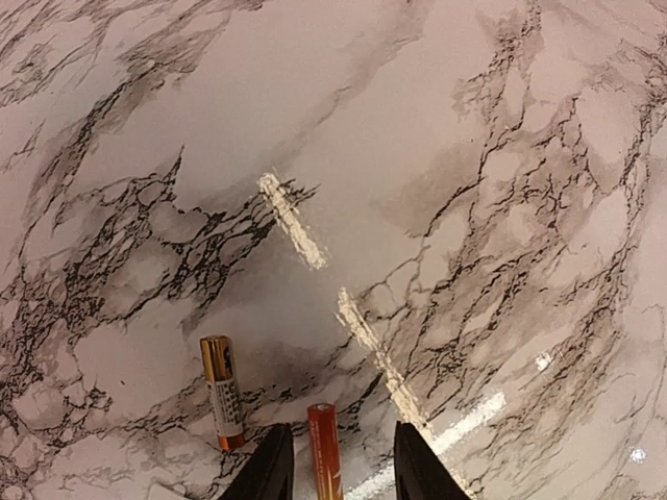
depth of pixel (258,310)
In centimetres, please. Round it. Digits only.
13

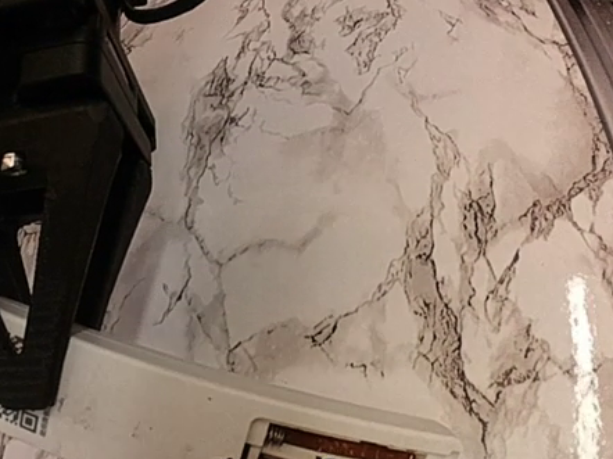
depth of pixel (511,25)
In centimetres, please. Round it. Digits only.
24

